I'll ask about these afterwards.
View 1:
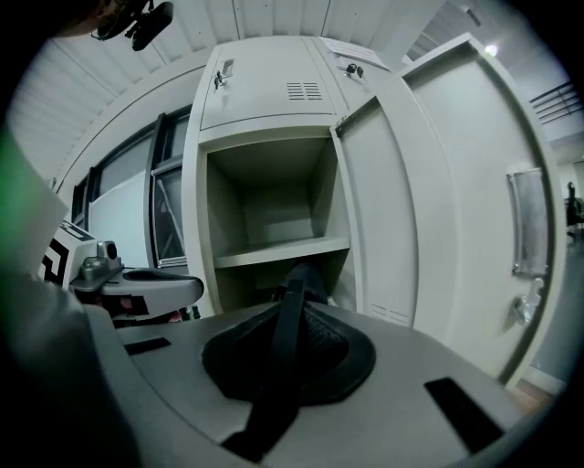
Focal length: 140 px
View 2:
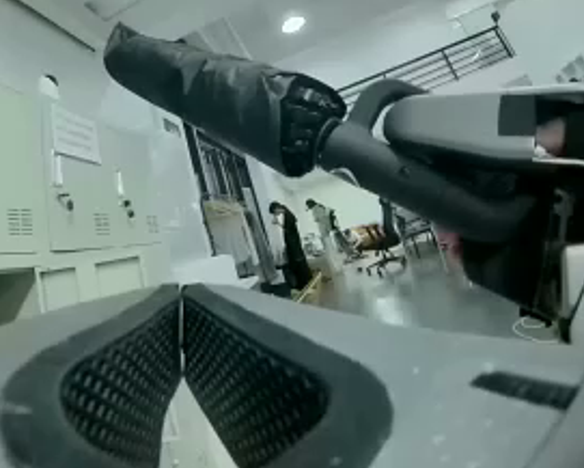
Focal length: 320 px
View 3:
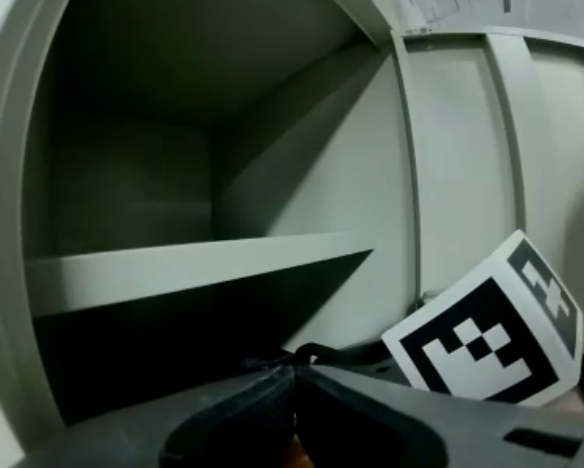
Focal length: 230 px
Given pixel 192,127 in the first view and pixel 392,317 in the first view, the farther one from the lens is pixel 192,127 in the first view.
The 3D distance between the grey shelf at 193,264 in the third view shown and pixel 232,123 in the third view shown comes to forty centimetres.
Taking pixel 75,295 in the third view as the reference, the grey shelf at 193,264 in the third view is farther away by four centimetres.
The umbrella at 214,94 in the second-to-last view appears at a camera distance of twenty centimetres.
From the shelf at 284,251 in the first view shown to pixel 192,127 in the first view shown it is thirty centimetres.
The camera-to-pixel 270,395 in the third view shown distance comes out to eight centimetres.
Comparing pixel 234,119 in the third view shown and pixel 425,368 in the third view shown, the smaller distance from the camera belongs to pixel 425,368 in the third view shown.
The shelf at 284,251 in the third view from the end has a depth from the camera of twenty-six centimetres.
